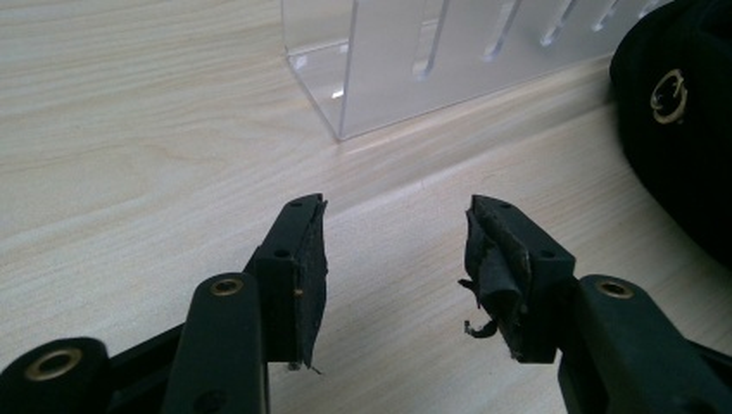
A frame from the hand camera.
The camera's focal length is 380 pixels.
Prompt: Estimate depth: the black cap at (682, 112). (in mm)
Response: Around 168 mm.

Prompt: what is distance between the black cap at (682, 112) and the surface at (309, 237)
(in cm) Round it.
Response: 18 cm or so.

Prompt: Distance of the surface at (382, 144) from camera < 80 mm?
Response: No.

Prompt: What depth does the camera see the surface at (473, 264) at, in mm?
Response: Looks like 104 mm.

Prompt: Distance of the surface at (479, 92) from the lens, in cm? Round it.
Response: I'd say 20 cm.

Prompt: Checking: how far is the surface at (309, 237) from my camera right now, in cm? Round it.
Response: The surface at (309, 237) sits about 9 cm away.

